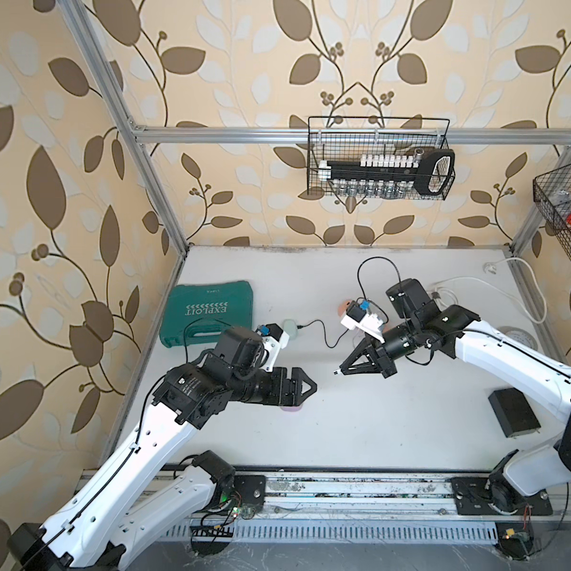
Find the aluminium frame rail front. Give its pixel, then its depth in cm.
(187, 513), 59.5 cm
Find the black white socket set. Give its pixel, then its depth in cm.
(428, 171), 84.5 cm
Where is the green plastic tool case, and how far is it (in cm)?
(190, 315), 99.5 cm
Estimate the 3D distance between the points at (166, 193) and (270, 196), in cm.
32.7
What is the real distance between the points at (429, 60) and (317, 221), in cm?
55.5
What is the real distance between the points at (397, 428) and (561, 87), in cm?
92.2
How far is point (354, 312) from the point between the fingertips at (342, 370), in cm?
13.1
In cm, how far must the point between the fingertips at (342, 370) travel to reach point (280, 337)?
14.6
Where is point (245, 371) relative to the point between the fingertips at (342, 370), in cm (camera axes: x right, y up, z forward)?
-16.2, 3.5, -14.5
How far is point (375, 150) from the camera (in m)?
0.95
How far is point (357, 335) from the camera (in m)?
1.01
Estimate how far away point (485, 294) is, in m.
1.09
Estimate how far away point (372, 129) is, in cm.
93.2
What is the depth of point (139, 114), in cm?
91.6
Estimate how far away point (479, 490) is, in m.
0.75
